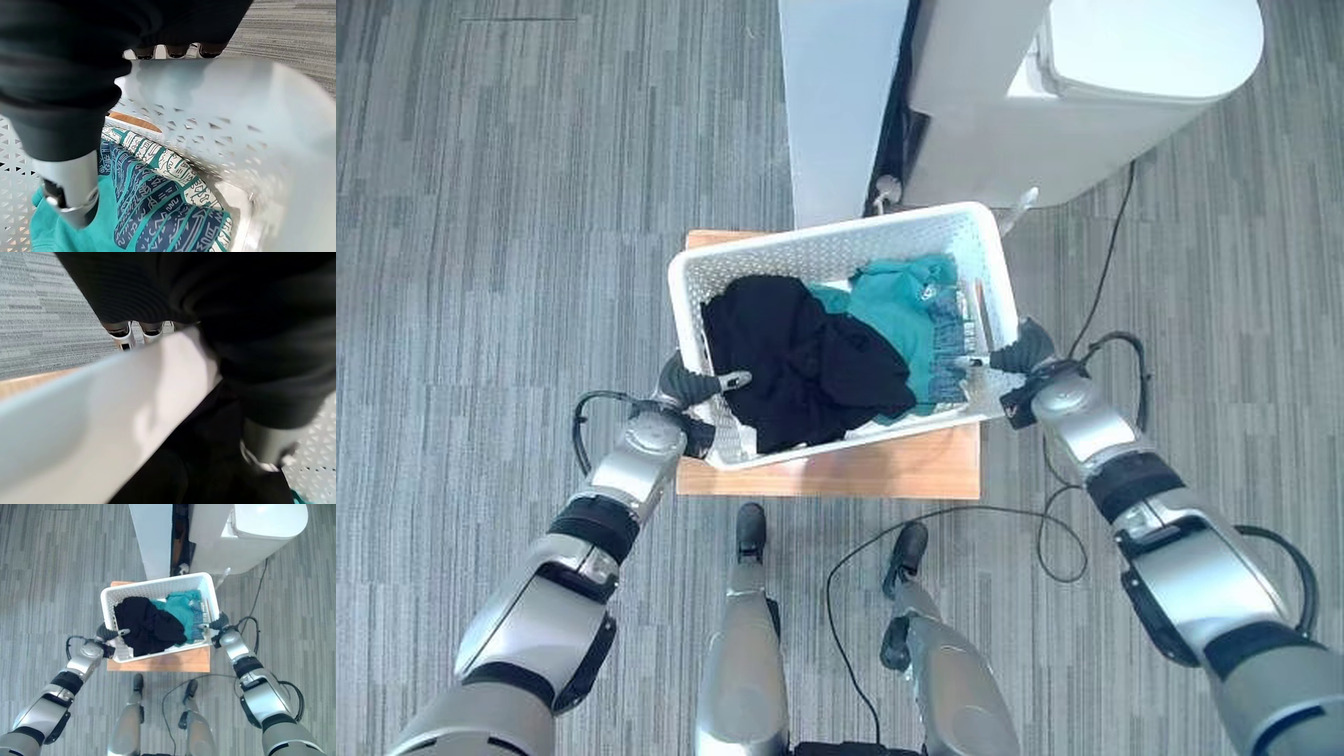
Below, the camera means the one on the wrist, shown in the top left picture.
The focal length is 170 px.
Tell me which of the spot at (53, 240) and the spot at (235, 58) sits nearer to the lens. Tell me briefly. The spot at (235, 58), it seems.
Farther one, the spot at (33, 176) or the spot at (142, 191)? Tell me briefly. I think the spot at (33, 176).
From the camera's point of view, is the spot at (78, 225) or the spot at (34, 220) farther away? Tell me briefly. The spot at (34, 220), I'd say.
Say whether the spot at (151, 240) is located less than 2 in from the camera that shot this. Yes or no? no
